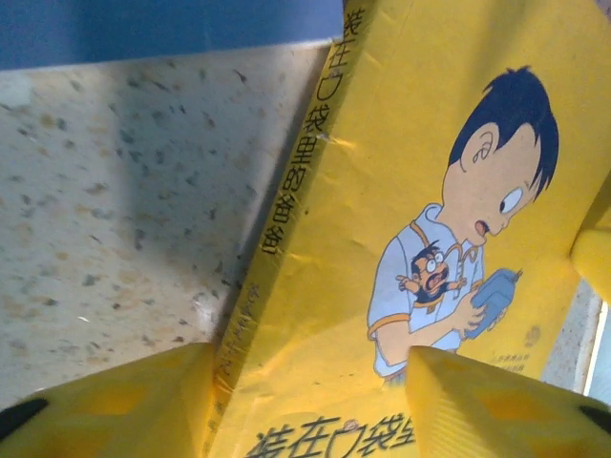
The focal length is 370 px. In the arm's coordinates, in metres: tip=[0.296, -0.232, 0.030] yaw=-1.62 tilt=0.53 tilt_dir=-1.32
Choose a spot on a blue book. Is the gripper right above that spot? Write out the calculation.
Blue book: pixel (43, 32)
Going straight down, the gripper lands at: (299, 351)
Error right in the image ≈ -0.044 m
Error up in the image ≈ 0.074 m
Image right, in the arm's axes = (cos(yaw), sin(yaw)) = (cos(-1.62), sin(-1.62)) = (-0.049, -0.999)
Image up, in the arm's axes = (-sin(yaw), cos(yaw)) = (0.999, -0.049)
Move = error right × image right + error up × image up = -0.044 × (-0.049, -0.999) + 0.074 × (0.999, -0.049) = (0.076, 0.040) m
Goal = tip + move = (0.296, -0.232) + (0.076, 0.040) = (0.372, -0.192) m
Length of the move = √(0.076² + 0.040²) = 0.086 m
Lined up (within 0.02 m)? 0.086 ≥ 0.02, so no
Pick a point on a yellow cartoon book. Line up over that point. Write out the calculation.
Yellow cartoon book: pixel (449, 166)
Going straight down, the gripper lands at: (299, 351)
Error right in the image ≈ 0.047 m
Error up in the image ≈ 0.045 m
Image right, in the arm's axes = (cos(yaw), sin(yaw)) = (cos(-1.62), sin(-1.62)) = (-0.049, -0.999)
Image up, in the arm's axes = (-sin(yaw), cos(yaw)) = (0.999, -0.049)
Move = error right × image right + error up × image up = 0.047 × (-0.049, -0.999) + 0.045 × (0.999, -0.049) = (0.043, -0.049) m
Goal = tip + move = (0.296, -0.232) + (0.043, -0.049) = (0.339, -0.281) m
Length of the move = √(0.043² + (-0.049)²) = 0.065 m
Already lined up (within 0.02 m)? 0.065 ≥ 0.02, so no
